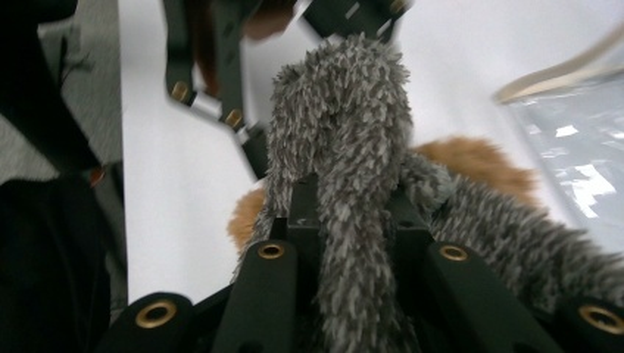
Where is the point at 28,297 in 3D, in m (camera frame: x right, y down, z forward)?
(-0.207, 0.089, 0.232)

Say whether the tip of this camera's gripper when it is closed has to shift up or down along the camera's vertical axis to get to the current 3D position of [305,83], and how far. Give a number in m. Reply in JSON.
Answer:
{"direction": "up", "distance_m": 0.036}

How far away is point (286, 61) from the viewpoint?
0.915 feet

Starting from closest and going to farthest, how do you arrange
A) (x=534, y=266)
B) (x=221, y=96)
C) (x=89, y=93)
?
(x=534, y=266), (x=221, y=96), (x=89, y=93)

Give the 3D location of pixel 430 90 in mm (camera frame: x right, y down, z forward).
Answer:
(100, -73, 270)

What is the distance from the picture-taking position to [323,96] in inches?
3.78

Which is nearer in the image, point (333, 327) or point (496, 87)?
point (333, 327)

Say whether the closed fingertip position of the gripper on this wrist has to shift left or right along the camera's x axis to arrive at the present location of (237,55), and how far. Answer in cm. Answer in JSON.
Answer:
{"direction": "left", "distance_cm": 3.8}

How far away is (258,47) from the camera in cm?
28.5

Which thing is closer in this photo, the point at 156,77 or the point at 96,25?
the point at 156,77

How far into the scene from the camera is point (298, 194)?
8.8cm

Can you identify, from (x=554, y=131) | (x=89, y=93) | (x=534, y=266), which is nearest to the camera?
(x=534, y=266)

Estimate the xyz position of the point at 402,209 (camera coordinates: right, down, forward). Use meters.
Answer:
(0.023, 0.009, 0.083)

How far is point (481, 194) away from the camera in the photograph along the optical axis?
11.3 cm

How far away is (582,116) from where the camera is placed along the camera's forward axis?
10.28 inches

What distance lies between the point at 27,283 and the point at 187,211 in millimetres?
139

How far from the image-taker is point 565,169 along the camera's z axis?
0.787 feet

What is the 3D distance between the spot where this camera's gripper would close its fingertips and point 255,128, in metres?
0.047

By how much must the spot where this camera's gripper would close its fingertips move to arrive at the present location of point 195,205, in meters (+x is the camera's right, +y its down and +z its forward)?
(-0.090, 0.014, 0.111)

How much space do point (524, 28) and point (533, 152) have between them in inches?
5.53

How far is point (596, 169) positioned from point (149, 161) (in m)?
0.336

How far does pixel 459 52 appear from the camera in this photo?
0.289 metres

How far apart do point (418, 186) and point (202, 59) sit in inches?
3.92

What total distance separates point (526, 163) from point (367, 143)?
0.216 metres

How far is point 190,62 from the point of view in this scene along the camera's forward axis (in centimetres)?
12.2

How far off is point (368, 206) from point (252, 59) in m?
0.237

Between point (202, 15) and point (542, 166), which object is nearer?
point (202, 15)
